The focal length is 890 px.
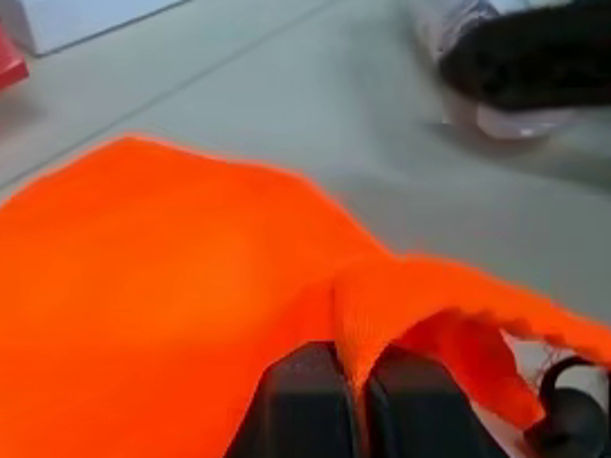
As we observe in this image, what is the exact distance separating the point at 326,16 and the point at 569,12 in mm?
181

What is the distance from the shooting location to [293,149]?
30.6 centimetres

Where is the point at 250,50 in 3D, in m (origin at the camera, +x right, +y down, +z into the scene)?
(-0.024, -0.076, 0.386)

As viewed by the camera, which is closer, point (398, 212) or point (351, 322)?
point (351, 322)

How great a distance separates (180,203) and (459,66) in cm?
11.4

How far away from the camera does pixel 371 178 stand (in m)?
0.28

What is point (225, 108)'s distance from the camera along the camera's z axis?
0.34m

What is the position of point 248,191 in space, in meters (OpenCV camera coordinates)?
(-0.013, -0.008, 0.190)

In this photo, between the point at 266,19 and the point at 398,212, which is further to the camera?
the point at 266,19

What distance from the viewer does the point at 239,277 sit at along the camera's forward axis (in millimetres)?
165

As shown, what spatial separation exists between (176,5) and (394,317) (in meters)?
0.39

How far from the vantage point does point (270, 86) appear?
352mm

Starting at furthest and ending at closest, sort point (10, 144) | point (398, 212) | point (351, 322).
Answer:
point (10, 144) > point (398, 212) > point (351, 322)

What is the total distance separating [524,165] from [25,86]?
0.23 metres

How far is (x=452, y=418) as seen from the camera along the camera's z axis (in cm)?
7.3

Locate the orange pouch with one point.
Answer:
(106,416)

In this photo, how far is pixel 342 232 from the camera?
0.18 m

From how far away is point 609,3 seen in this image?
23.2cm
